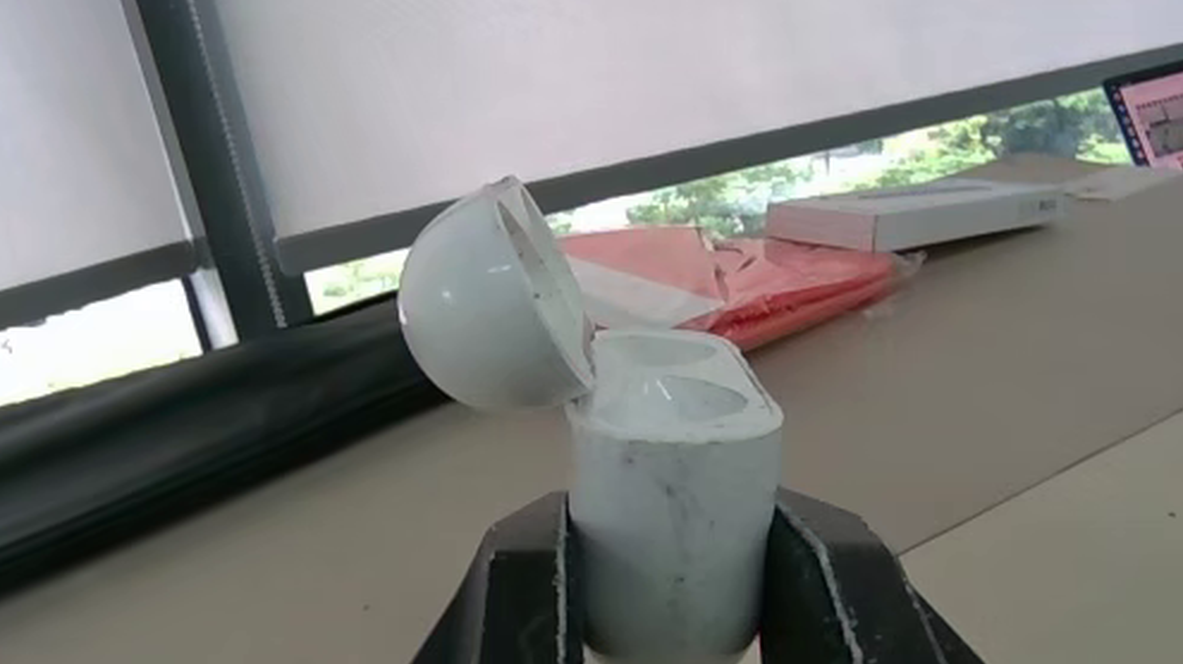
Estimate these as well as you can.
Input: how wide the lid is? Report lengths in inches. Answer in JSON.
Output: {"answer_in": 0.7}
